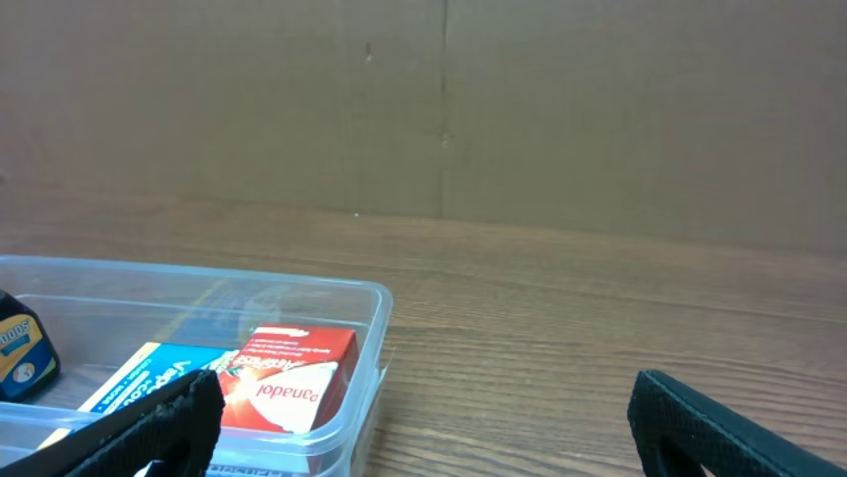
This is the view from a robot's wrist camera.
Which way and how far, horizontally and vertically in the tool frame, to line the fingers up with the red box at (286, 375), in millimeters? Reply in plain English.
In the tool frame, pointing the fingers straight at the red box at (286, 375) calls for a shift of 79mm left and 109mm down.
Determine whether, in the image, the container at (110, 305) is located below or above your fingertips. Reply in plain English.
The container at (110, 305) appears above the fingertips in the image.
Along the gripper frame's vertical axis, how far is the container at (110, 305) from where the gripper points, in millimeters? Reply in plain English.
The gripper's vertical error to the container at (110, 305), expressed in its own frame, is 114mm down.
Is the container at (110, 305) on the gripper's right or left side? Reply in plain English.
The lateral correction needed for the container at (110, 305) is to the left.
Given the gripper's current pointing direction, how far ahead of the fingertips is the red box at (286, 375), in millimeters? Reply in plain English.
The axial distance from the jaws to the red box at (286, 375) is 124mm.
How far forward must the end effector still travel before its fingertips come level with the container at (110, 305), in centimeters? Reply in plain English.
Projected onto the approach axis, the distance from the fingertips to the container at (110, 305) comes to 20.5cm.
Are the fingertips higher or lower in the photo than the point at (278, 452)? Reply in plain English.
The fingertips are higher in the photo.
